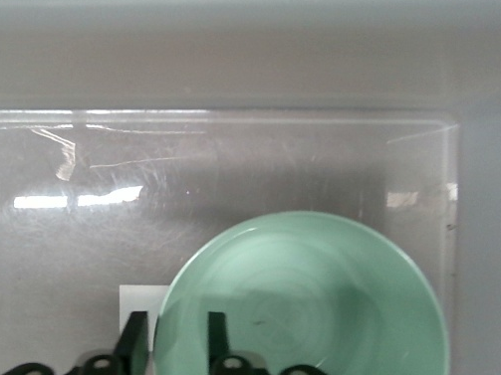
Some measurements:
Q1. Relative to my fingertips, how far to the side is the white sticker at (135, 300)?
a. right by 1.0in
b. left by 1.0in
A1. b. left by 1.0in

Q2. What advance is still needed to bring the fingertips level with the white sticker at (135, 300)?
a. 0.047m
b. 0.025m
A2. a. 0.047m

